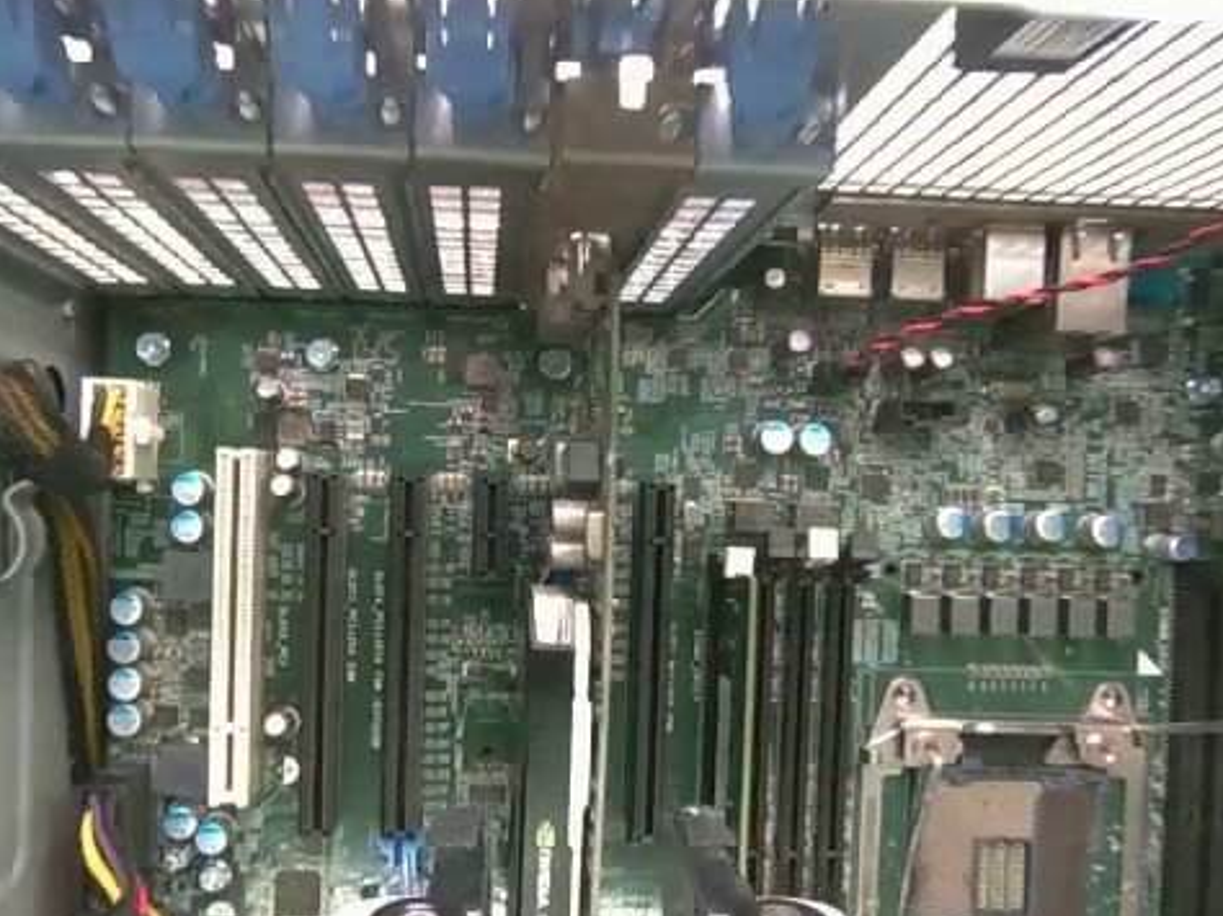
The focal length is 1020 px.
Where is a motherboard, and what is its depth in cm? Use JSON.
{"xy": [481, 599], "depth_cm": 25.5}
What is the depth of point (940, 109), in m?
0.175
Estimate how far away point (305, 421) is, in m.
0.252
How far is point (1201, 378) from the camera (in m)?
0.263
